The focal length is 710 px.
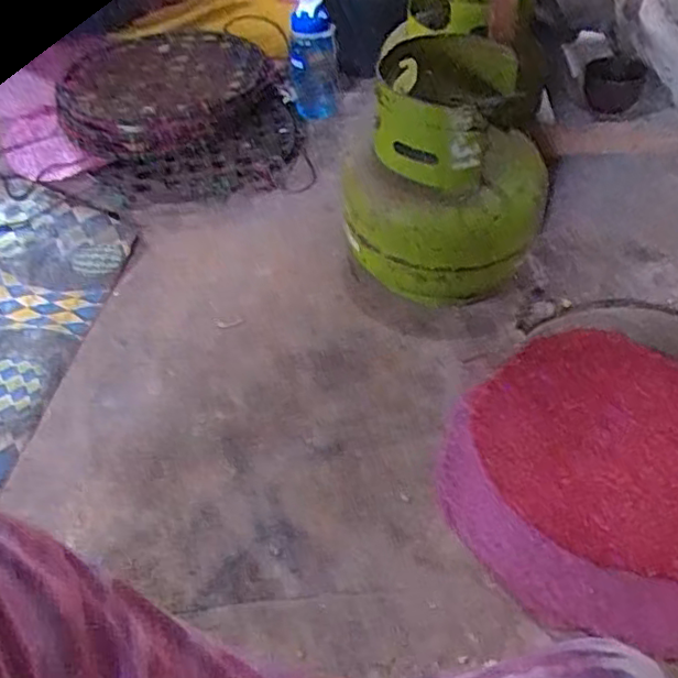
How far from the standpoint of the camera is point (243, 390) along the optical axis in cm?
85.7

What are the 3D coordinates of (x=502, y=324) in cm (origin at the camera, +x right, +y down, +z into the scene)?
(21.4, -1.9, 93.0)

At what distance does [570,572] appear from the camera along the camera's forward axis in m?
0.696

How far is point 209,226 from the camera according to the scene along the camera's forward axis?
1022 millimetres

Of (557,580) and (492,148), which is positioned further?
(492,148)

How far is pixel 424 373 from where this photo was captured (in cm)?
86.8

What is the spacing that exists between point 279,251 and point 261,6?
1.644 ft

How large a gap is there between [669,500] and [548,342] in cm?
23.4

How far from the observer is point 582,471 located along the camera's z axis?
0.774 meters

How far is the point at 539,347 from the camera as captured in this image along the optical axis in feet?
2.908

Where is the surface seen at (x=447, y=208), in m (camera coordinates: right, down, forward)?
(0.121, -0.146, 0.795)

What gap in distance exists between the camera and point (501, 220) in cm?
82.3

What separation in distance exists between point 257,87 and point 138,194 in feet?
0.848

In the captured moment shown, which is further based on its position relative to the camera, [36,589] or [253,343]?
[253,343]

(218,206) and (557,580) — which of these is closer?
(557,580)

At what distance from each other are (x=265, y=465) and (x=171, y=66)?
2.318ft

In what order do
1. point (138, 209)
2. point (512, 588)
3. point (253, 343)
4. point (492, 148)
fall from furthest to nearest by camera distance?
point (138, 209)
point (253, 343)
point (492, 148)
point (512, 588)

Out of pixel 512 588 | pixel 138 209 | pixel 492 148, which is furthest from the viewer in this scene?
pixel 138 209

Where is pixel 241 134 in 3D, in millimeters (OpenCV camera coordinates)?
(-155, -325, 1133)

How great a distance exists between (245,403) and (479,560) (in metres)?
0.319

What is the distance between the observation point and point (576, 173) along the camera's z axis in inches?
43.04

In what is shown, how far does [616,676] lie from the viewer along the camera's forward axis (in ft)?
1.564

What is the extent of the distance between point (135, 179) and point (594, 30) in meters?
0.878
